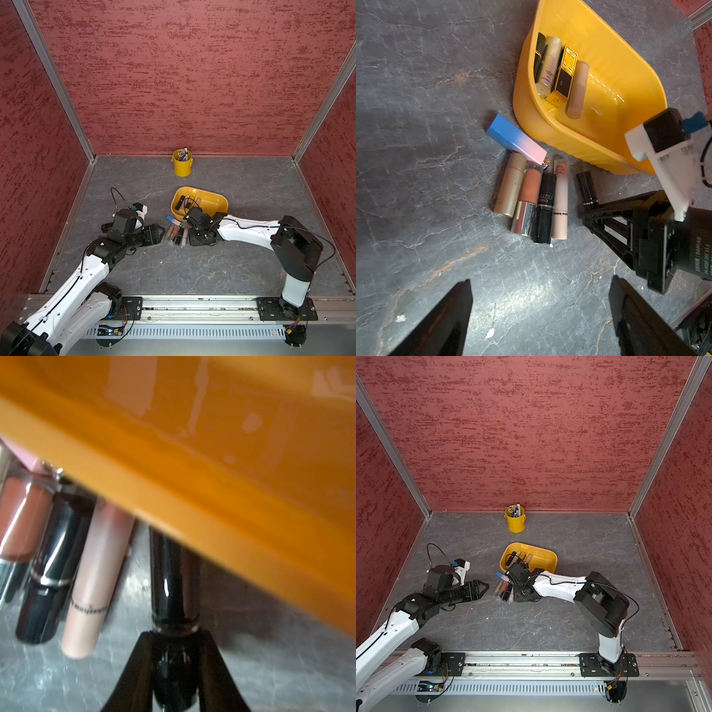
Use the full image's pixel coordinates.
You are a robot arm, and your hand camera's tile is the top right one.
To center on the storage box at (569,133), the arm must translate right.
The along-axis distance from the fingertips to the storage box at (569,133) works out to 0.13 m.
